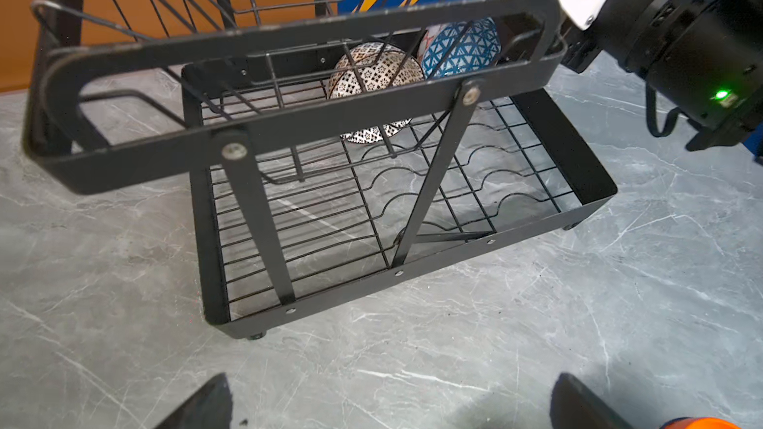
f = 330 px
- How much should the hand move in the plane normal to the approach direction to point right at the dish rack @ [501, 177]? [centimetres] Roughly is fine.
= right 15, then down 7
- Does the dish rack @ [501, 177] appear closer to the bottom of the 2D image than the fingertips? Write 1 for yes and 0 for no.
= 0
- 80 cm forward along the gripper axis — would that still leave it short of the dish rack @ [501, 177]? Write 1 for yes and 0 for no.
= 0
